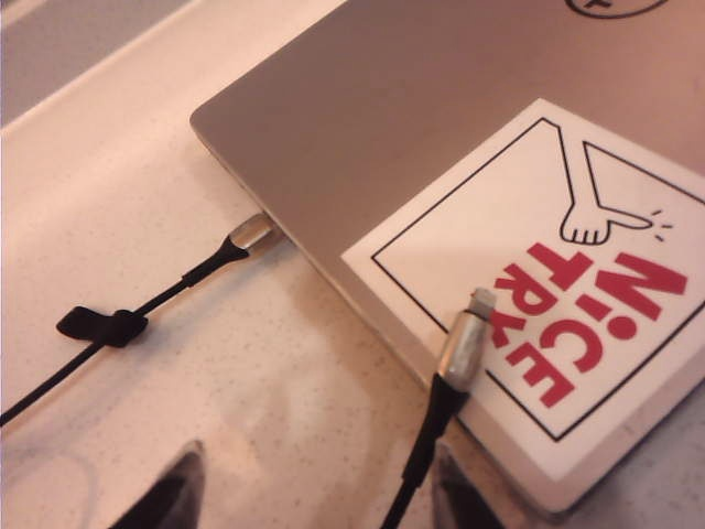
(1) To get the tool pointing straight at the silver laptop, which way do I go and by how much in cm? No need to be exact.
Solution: 1 centimetre to the right and 3 centimetres up should do it.
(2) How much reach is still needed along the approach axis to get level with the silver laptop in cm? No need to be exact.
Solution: Approximately 14 centimetres.
